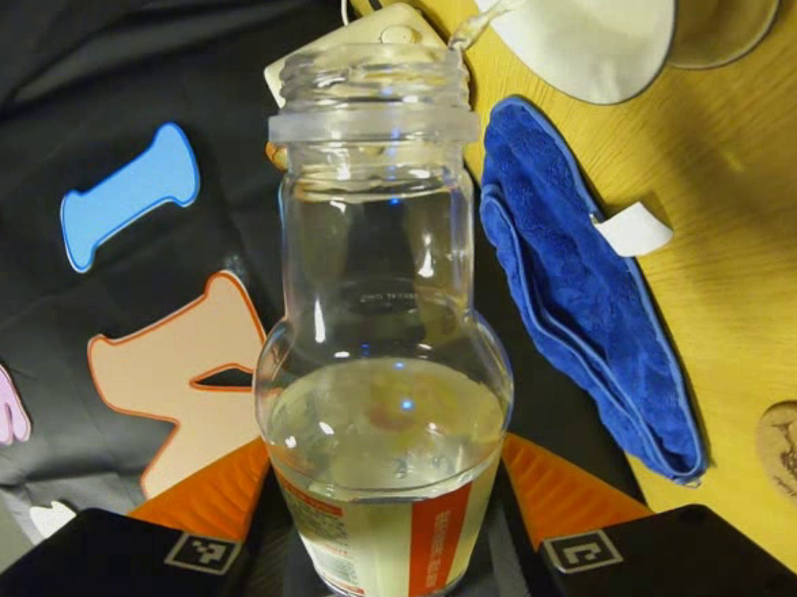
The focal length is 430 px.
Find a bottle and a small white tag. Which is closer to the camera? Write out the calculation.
Bottle: at (382, 380), depth ≈ 8.6 cm
Small white tag: at (637, 234), depth ≈ 20.3 cm
Comparison: 8.6 < 20.3
Closer: bottle
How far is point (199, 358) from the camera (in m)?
0.453
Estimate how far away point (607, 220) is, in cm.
22.2
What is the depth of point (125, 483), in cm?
43.3
